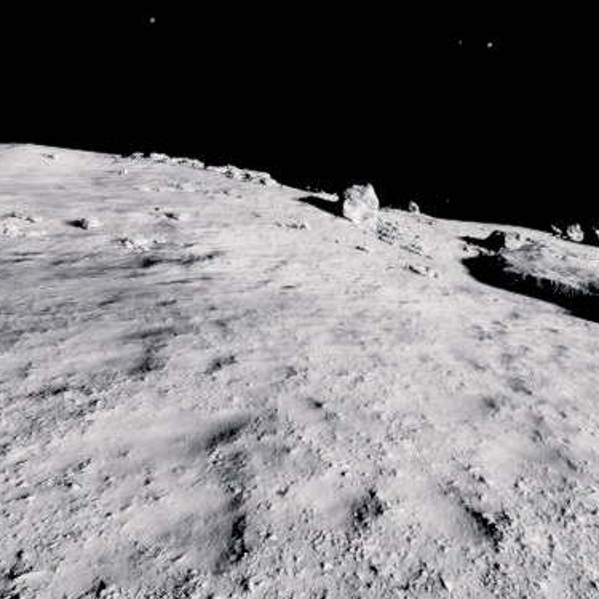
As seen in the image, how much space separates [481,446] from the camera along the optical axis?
6.22 metres

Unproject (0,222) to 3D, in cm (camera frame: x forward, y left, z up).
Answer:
(2084, 1149, 307)

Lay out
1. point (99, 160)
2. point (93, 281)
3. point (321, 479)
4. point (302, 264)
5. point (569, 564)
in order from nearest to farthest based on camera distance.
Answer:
point (569, 564) < point (321, 479) < point (93, 281) < point (302, 264) < point (99, 160)

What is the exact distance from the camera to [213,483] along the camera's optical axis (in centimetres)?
501

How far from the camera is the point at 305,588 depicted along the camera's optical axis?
148 inches

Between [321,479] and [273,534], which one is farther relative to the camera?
[321,479]

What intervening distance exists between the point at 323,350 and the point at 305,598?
6085mm

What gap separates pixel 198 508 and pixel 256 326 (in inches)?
247

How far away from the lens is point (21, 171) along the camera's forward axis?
36.9 meters

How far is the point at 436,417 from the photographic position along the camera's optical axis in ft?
22.9

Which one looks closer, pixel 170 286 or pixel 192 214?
pixel 170 286

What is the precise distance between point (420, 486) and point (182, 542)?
2.27 m

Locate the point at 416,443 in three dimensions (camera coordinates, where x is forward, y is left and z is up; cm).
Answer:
(608, -139, -167)

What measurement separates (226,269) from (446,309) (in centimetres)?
816

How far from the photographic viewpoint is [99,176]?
132 feet

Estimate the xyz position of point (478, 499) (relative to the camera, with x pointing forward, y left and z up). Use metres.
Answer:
(4.98, -1.75, -1.92)

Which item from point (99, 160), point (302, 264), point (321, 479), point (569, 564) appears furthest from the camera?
point (99, 160)

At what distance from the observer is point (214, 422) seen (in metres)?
6.24

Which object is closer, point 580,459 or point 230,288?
point 580,459

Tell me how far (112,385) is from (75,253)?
12921 mm

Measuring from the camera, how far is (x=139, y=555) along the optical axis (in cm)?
405

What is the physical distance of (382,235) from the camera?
3678cm

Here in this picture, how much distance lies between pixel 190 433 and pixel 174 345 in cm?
323
